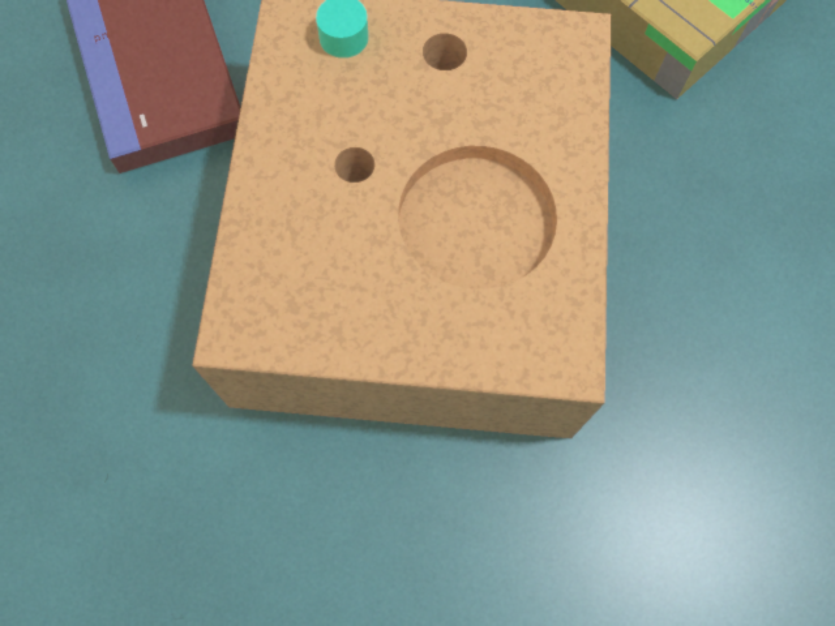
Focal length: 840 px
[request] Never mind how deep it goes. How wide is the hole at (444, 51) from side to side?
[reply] 0.014 m
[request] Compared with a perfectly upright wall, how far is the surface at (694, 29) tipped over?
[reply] 90 deg
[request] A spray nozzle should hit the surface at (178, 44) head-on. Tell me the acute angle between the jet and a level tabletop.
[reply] 90 deg
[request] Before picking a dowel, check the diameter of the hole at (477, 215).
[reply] 0.046 m
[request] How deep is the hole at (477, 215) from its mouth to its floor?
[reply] 0.007 m
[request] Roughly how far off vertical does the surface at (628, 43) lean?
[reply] 0 deg
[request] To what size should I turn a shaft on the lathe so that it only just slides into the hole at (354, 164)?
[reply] 0.012 m
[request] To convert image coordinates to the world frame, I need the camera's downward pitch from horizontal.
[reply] 70 deg
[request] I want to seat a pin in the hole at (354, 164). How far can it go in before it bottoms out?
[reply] 0.019 m
